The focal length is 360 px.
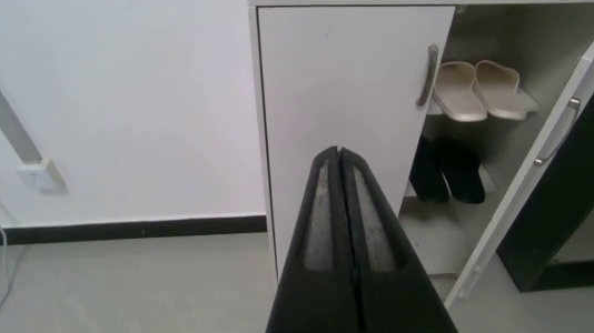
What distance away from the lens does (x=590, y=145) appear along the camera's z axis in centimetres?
66.8

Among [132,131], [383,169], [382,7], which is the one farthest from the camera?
[132,131]

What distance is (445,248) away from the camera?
2.804 feet

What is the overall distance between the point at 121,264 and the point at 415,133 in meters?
0.835

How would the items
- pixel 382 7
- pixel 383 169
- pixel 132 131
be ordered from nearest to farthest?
pixel 382 7 < pixel 383 169 < pixel 132 131

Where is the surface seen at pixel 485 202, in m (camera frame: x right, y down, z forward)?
(0.401, 0.077, 0.763)

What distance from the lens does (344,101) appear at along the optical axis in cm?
48.4

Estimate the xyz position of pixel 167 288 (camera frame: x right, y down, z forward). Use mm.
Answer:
(-327, 308, 927)

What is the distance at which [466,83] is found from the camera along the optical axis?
61.4 cm

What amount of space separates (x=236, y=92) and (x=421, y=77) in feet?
1.341

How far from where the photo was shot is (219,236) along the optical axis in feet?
3.398

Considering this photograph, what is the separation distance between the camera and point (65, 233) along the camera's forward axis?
1.004 m

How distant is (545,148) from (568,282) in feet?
1.874

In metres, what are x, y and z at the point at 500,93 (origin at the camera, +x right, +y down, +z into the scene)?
(0.336, -0.121, 0.596)

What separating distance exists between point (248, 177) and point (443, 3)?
2.028 feet

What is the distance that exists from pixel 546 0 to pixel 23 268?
1242 mm

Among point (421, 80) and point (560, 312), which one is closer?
point (421, 80)

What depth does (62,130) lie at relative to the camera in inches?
31.51

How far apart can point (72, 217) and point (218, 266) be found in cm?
40.5

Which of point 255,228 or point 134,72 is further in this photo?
point 255,228

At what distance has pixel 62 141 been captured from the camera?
82.0cm

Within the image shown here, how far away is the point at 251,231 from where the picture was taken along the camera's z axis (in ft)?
3.403

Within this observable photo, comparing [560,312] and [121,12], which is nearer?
[121,12]
